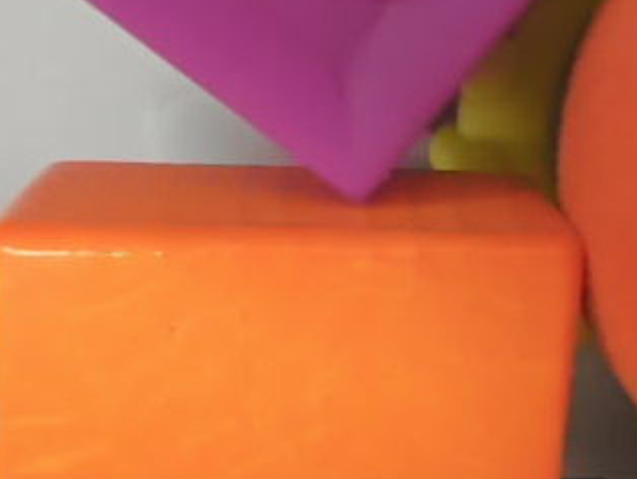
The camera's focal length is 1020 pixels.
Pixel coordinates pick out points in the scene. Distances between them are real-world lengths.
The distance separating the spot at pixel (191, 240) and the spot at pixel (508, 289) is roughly 0.9 in.
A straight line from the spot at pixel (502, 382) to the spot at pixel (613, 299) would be 0.4 in long.
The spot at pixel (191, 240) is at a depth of 2.9 in.
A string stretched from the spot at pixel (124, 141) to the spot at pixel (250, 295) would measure 2.4 in.
